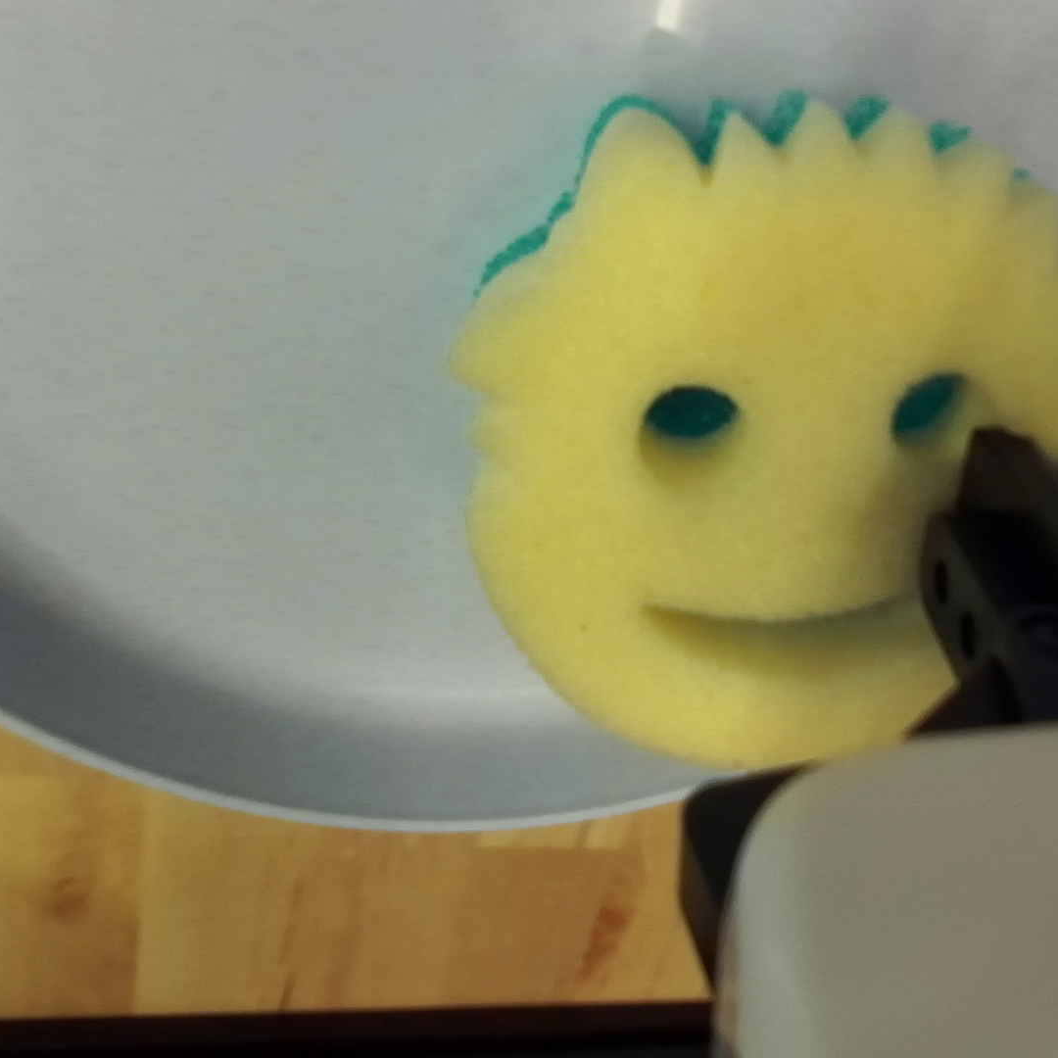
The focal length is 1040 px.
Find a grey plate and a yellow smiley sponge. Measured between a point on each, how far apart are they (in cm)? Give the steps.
Grey plate: at (89, 233), depth ≈ 15.3 cm
Yellow smiley sponge: at (801, 292), depth ≈ 13.6 cm
Difference in the image plane ≈ 10.2 cm
Depth difference = 15.3 - 13.6 = 1.7 cm
Total distance = sqrt(difference in the image plane^2 + depth difference^2) = sqrt(10.2^2 + 1.7^2) = 10.3 cm
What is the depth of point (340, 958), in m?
0.250
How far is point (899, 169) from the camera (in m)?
0.130
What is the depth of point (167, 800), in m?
0.215
